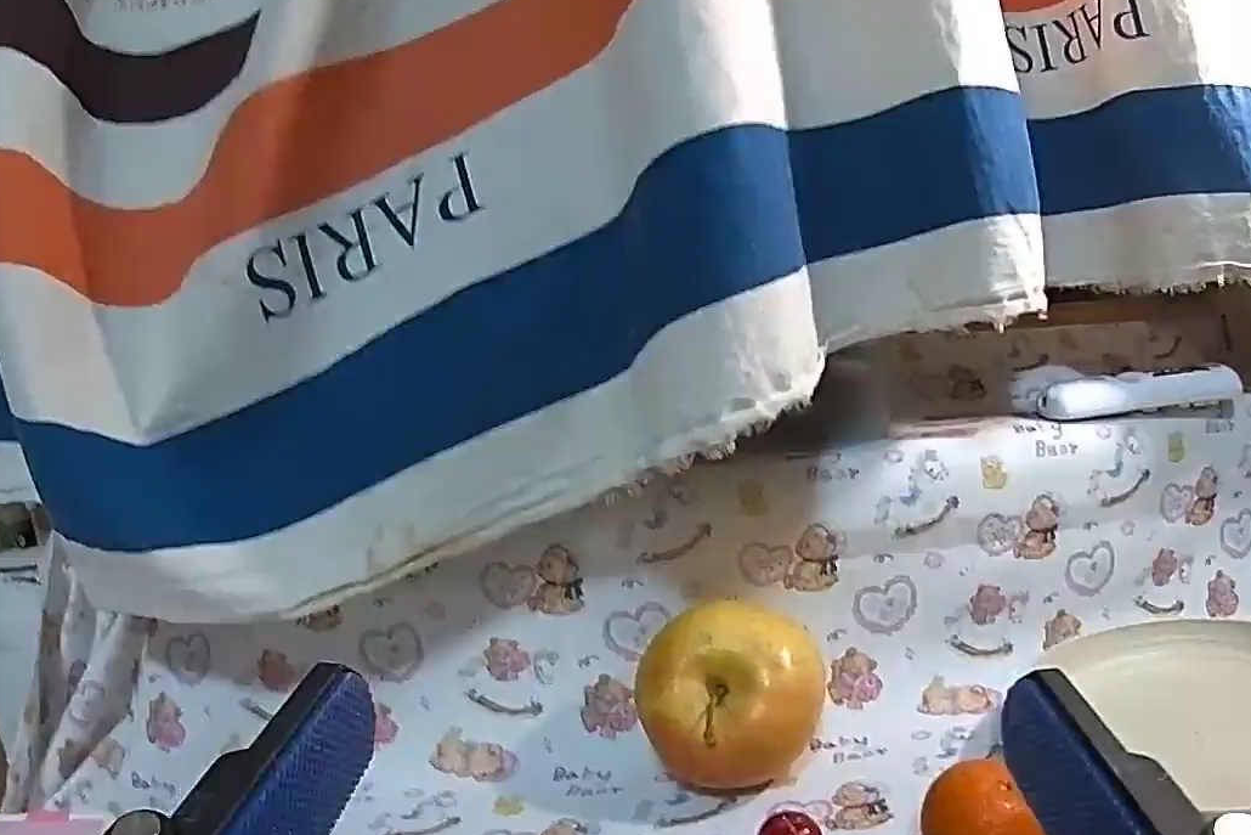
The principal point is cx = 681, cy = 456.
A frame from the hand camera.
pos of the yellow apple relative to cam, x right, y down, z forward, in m [0.021, 0.103, 0.319]
